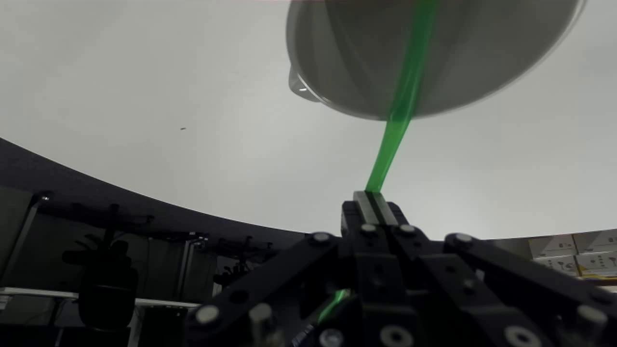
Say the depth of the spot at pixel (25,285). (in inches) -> 115.2
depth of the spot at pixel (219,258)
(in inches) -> 171.6
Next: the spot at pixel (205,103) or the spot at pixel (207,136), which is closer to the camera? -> spot at pixel (205,103)
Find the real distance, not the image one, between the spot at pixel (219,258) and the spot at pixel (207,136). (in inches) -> 168.5
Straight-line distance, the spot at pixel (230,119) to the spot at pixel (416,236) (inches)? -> 10.1
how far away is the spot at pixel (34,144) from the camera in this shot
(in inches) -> 15.8
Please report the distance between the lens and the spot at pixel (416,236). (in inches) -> 4.8
